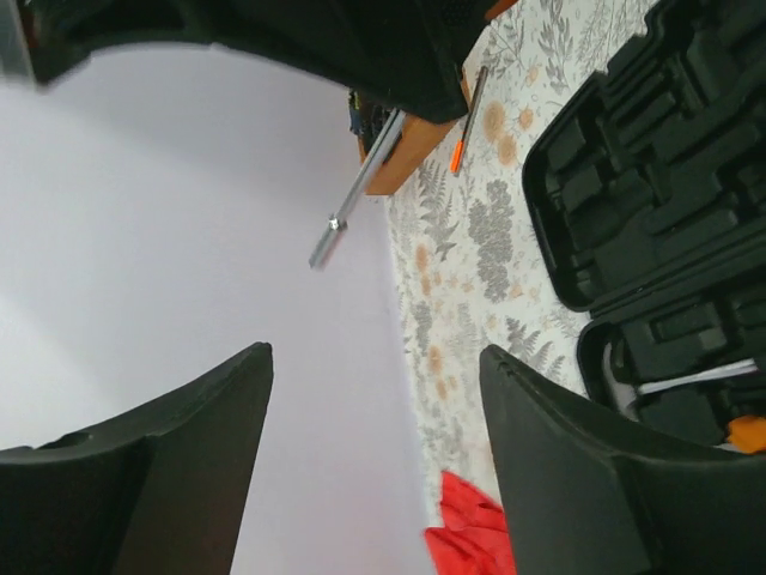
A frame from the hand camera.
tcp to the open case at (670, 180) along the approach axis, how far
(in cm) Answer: 14.9
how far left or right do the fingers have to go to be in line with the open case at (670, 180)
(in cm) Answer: right: 17.6
